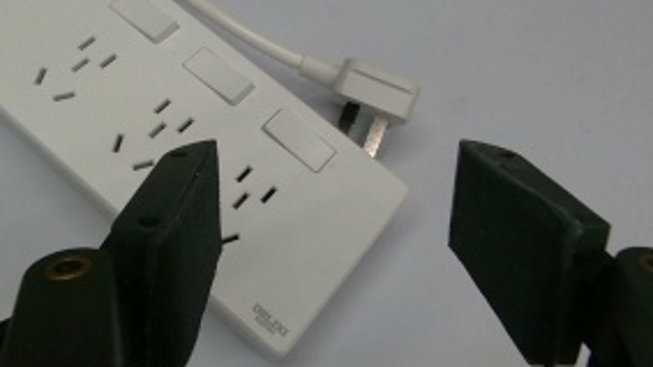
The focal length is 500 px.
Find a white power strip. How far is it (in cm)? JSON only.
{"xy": [104, 93], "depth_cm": 20.5}
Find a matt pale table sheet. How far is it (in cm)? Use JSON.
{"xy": [566, 15], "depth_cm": 29.5}
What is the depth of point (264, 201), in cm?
19.6
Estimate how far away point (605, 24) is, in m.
0.297
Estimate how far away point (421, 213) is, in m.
0.231
